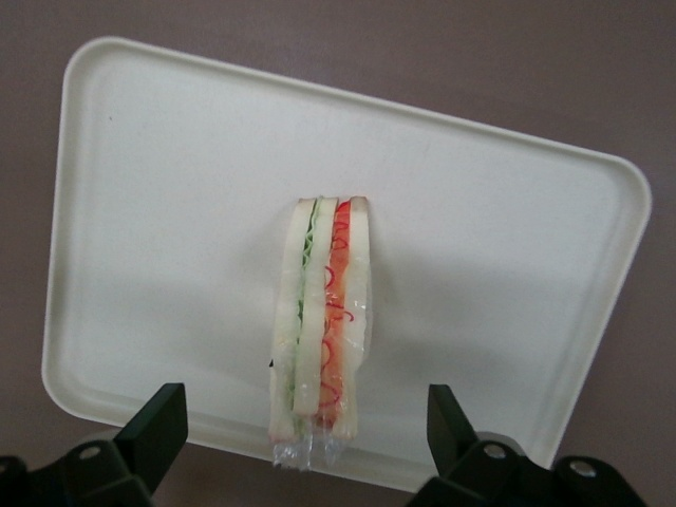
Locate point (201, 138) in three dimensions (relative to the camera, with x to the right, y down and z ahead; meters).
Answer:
(-0.092, -0.079, 0.269)

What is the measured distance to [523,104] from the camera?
0.257 m

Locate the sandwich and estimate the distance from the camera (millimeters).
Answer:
(322, 317), 223 millimeters

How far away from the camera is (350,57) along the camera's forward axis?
0.840ft

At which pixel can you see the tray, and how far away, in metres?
(158, 211), 0.280 metres

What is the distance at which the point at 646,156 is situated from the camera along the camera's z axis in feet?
0.855

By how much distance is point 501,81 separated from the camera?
0.838 feet

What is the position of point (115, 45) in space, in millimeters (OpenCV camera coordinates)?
(-143, -136, 259)

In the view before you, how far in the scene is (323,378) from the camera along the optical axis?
20.6 cm

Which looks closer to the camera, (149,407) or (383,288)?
(149,407)

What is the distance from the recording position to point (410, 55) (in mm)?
254

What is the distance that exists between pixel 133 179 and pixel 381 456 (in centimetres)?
27.1

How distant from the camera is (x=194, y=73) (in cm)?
26.1

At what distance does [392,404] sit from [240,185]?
0.191m

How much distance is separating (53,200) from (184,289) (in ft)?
0.356

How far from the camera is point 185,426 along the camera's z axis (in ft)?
0.489

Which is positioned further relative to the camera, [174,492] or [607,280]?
[174,492]

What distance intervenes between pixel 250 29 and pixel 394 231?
0.158 metres

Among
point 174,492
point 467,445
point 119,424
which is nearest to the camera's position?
point 467,445
